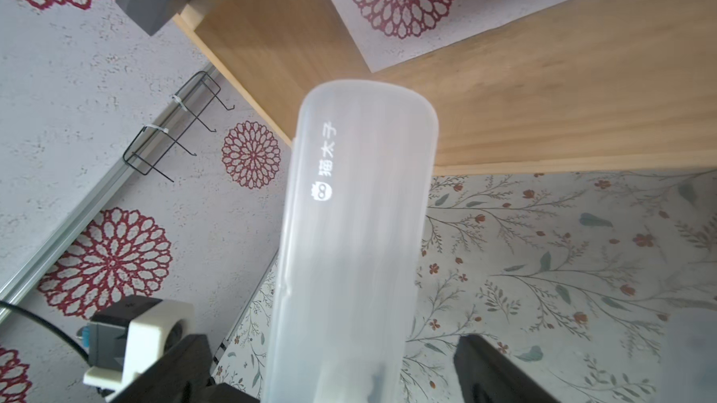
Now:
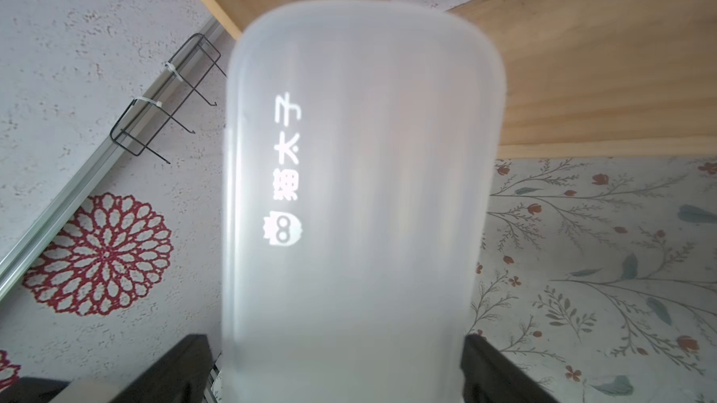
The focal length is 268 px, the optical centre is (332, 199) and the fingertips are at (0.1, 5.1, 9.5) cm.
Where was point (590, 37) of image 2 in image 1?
[486, 92]
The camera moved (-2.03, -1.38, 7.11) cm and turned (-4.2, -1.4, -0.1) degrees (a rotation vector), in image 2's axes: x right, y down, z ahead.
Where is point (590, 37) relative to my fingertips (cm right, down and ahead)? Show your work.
In image 1: (486, 92)
Lens distortion: small
Without the rotation = (486, 92) rotated by (4.2, 1.4, 0.1) degrees = (500, 67)
Disparity in x = 500 − 590 = -90 px
Pixels from centre = 500 − 332 = 168 px
Depth = (focal length × move right − pixels from centre × move ahead) / disparity = (268 × (-2.03) − 168 × 7.11) / (-90) = (-544.04 − 1194.48) / (-90) = -1738.52 / (-90) = 19.3 cm
Right of the camera ≈ 18.7 cm
Down from the camera ≈ -10.9 cm
From the fingertips = (right, down, depth) − fingertips = (18.7, -10.9, 19.3) − (0.1, 5.1, 9.5) = (18.6, -16.0, 9.8) cm
Is that point where the fingertips would close? no
